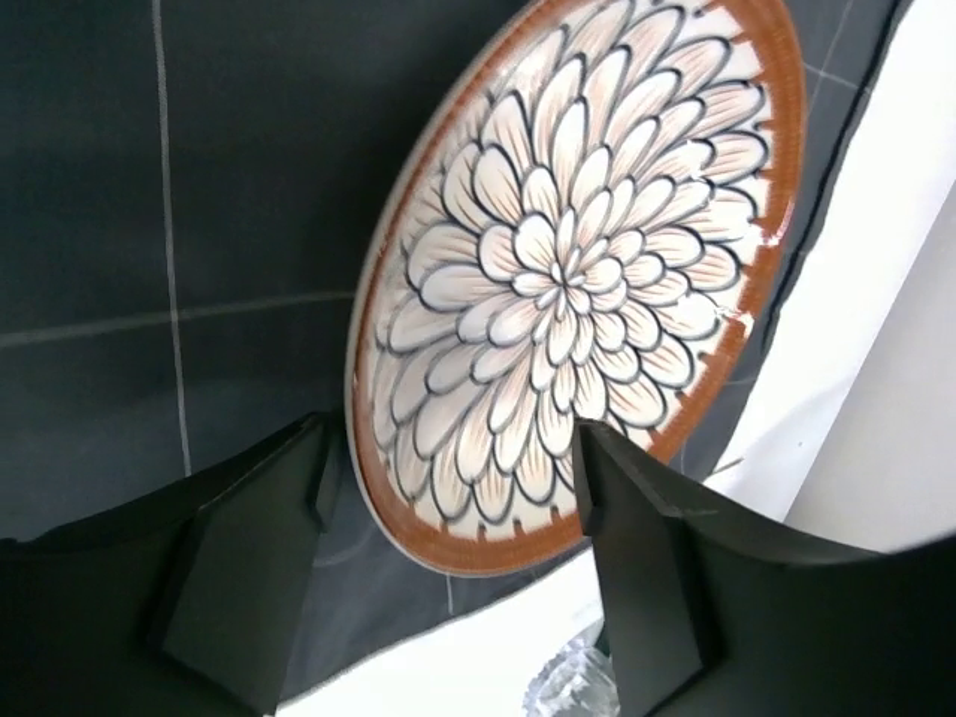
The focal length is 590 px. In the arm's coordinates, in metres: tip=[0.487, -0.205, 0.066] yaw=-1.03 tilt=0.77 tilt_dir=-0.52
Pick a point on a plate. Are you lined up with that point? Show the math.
Plate: at (575, 250)
Where the gripper would land, going straight down: (390, 381)
Error right in the picture ≈ 0.081 m
Error up in the picture ≈ 0.020 m
Picture right, in the arm's axes = (cos(yaw), sin(yaw)) = (cos(-1.03), sin(-1.03)) = (0.515, -0.857)
Picture up, in the arm's axes = (-sin(yaw), cos(yaw)) = (0.857, 0.515)
Move = error right × picture right + error up × picture up = 0.081 × (0.515, -0.857) + 0.020 × (0.857, 0.515) = (0.059, -0.059) m
Goal = tip + move = (0.487, -0.205) + (0.059, -0.059) = (0.546, -0.264) m
Length of the move = √(0.059² + (-0.059)²) = 0.083 m
Lined up (within 0.02 m)? 0.083 ≥ 0.02, so no
